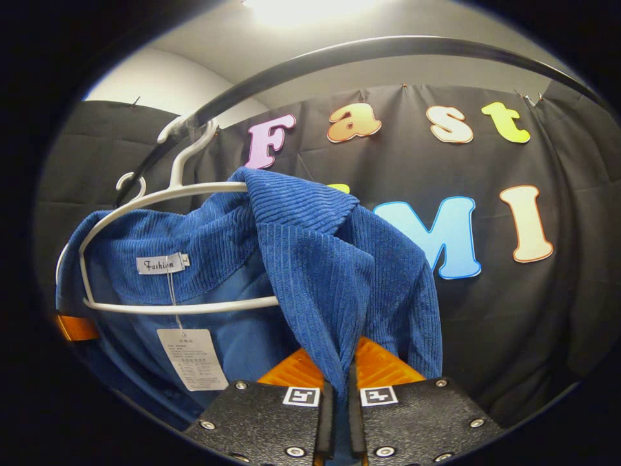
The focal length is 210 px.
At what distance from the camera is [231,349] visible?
13.5 centimetres

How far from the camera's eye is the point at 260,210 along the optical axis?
11.7cm

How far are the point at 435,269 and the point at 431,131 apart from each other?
573 mm

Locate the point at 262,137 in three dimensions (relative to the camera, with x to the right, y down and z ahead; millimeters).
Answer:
(-247, -516, 885)

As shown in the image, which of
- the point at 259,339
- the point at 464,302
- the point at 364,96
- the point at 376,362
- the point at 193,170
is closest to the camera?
the point at 376,362

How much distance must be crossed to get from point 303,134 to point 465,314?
99.8cm

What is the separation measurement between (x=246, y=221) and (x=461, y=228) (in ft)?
2.129

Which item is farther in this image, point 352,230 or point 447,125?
point 447,125

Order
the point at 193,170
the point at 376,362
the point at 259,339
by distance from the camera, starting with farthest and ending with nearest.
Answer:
the point at 193,170, the point at 259,339, the point at 376,362

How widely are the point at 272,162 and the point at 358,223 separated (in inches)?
31.63

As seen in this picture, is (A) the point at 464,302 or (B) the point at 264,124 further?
(B) the point at 264,124

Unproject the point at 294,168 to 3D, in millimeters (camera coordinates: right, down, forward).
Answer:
(-69, -290, 790)

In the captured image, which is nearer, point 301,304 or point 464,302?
point 301,304

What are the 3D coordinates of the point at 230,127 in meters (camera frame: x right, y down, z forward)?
(-0.497, -0.699, 1.011)

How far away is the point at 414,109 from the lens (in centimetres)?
61.0

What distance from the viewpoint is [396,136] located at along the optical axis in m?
0.638

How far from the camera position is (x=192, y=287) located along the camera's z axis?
140mm

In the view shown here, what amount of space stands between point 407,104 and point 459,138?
0.270 metres

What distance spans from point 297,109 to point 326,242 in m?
0.989

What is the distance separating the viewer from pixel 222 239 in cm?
14.9

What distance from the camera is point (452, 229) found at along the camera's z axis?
1.793 ft

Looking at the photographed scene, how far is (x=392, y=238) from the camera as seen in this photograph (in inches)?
5.46

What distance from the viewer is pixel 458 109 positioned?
1.743ft
